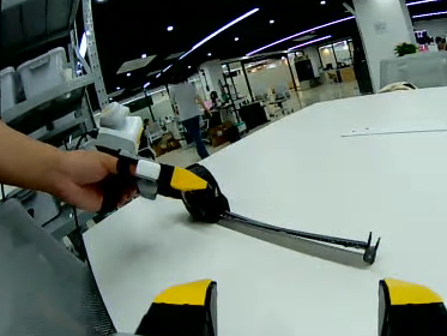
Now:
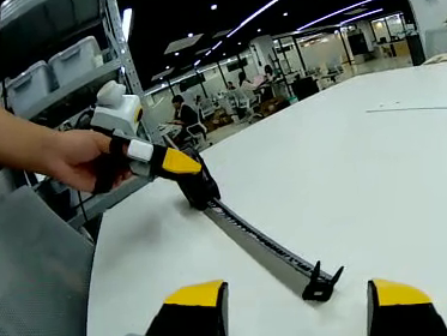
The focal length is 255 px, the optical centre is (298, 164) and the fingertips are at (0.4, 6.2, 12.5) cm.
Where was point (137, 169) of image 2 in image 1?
[143, 188]
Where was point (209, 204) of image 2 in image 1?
[221, 217]
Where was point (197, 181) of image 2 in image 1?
[202, 198]
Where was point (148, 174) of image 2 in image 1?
[154, 192]
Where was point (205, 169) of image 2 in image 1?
[216, 186]
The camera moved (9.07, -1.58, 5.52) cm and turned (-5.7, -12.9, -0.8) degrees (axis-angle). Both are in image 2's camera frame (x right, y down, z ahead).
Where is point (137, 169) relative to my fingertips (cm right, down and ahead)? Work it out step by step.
Match in image 1: (143, 188)
Lens distortion: too large to triangulate
Depth ≈ 28.1 cm
Right of the camera ≈ -20.8 cm
Down from the camera ≈ 0.7 cm
From the fingertips = (right, down, depth) − fingertips = (-20.8, 0.7, 28.1) − (0.4, 6.2, 12.5) = (-21.2, -5.5, 15.6) cm
If I closed now, would that point be between the fingertips? no
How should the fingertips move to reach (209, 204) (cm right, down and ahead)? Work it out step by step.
Match in image 1: (221, 217)
Lens distortion: small
Corrected for the turn = (221, 217) rotated by (5.7, 12.9, 0.8) degrees = (281, 189)
Parallax in x = 281 − 209 = 72 px
Pixels from centre = 281 − 298 = -17 px
Depth = (focal length × move right − pixels from centre × move ahead) / parallax = (255 × 9.07 − (-17) × 5.52) / 72 = (2312.85 − (-93.84)) / 72 = 2406.69 / 72 = 33.4 cm
Right of the camera ≈ -12.3 cm
Down from the camera ≈ 5.5 cm
From the fingertips = (right, down, depth) − fingertips = (-12.3, 5.5, 33.4) − (0.4, 6.2, 12.5) = (-12.7, -0.7, 20.9) cm
If I closed now, would that point be between the fingertips? no
